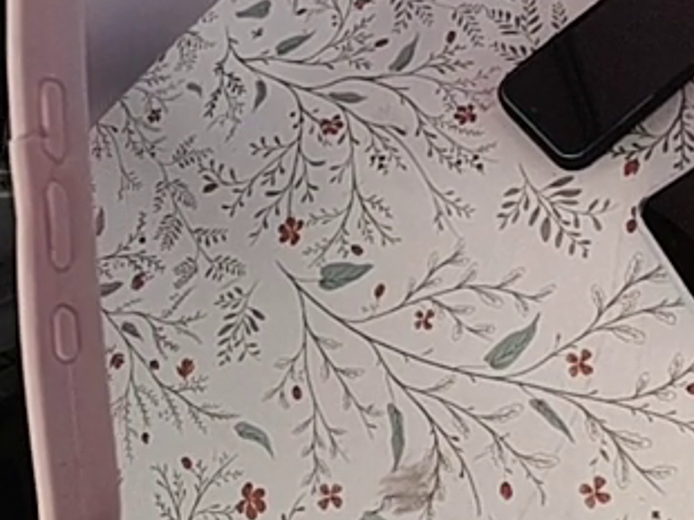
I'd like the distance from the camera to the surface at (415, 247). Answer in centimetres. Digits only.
42.1
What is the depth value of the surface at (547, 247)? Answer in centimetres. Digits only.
38.8
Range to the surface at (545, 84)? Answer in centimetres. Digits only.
41.1
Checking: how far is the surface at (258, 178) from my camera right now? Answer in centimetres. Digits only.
49.3
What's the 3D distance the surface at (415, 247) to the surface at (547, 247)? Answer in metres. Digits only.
0.074
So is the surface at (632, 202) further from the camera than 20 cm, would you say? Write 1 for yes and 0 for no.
1
